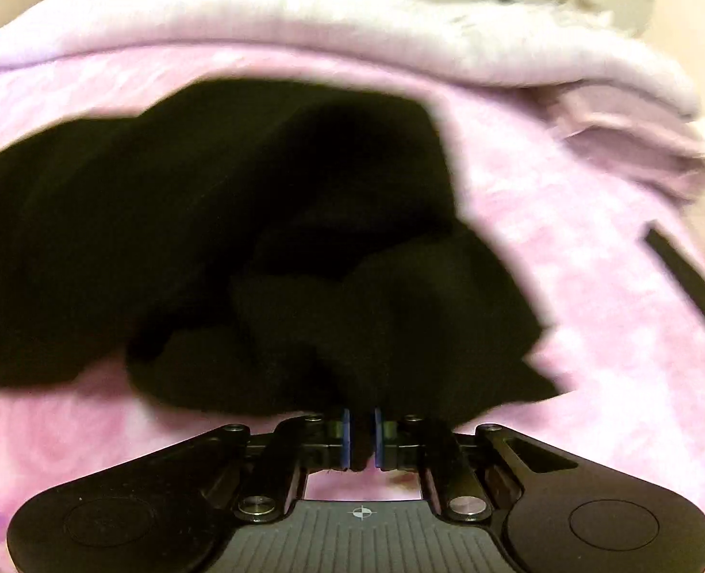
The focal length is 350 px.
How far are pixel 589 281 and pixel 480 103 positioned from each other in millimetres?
401

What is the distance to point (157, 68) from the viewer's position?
1.339 ft

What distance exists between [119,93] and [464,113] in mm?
507

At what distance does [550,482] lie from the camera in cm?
5.5

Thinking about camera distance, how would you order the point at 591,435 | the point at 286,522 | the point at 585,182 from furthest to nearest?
the point at 585,182, the point at 591,435, the point at 286,522

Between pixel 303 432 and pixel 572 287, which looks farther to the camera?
pixel 572 287

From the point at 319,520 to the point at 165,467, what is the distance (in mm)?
37

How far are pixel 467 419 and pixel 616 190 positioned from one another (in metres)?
0.624

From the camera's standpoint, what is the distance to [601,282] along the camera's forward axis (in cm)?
31.6

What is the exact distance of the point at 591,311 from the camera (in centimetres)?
27.7

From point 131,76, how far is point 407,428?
58.2 centimetres

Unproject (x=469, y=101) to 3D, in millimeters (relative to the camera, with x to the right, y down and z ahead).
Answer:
(203, -330, 539)

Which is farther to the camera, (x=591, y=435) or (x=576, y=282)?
(x=576, y=282)

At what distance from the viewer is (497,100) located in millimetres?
595

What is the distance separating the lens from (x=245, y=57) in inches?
18.49

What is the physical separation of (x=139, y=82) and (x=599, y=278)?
0.636 metres

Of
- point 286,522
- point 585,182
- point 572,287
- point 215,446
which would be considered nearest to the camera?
point 286,522

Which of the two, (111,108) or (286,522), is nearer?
(286,522)

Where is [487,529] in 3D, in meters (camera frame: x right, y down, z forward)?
(0.023, 0.041, 0.046)

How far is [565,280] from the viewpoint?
296 millimetres

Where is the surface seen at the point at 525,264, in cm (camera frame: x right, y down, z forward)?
(15.5, -2.2, 29.2)

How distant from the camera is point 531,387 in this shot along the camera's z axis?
0.606ft

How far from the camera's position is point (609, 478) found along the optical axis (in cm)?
5.1
